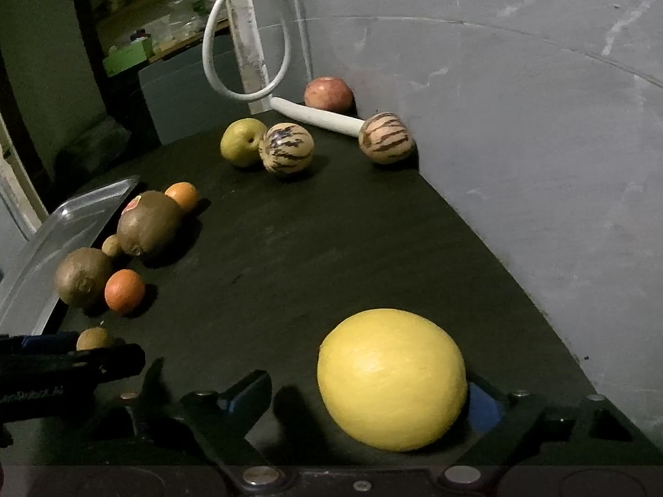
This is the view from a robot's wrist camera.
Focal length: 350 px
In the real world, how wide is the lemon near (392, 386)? 5.5 centimetres.
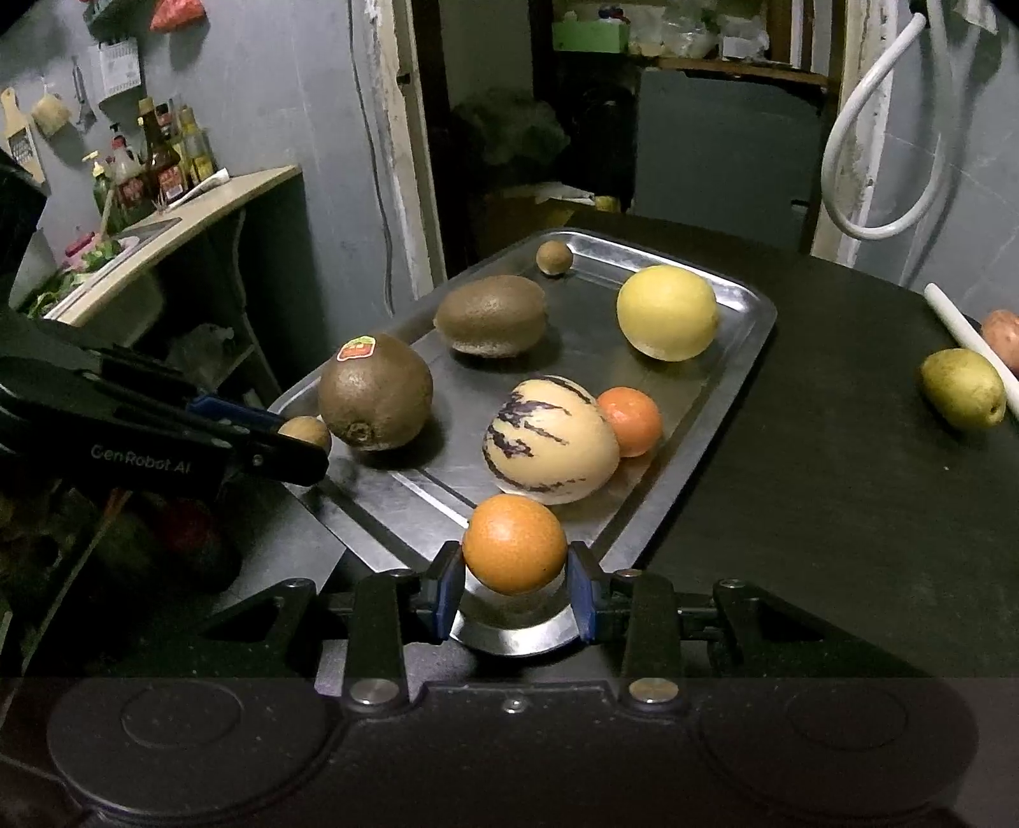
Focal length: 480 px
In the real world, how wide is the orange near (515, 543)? 3.1 centimetres.
